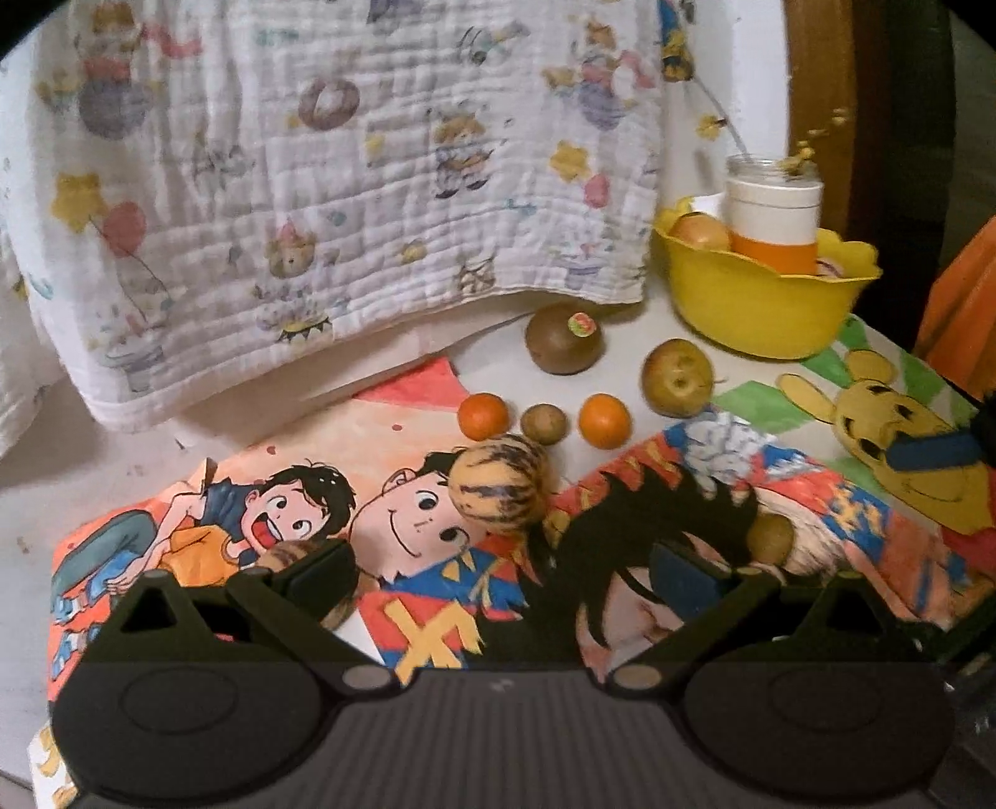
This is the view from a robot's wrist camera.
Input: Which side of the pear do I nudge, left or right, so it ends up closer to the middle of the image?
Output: right
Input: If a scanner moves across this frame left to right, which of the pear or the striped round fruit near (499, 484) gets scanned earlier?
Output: the striped round fruit
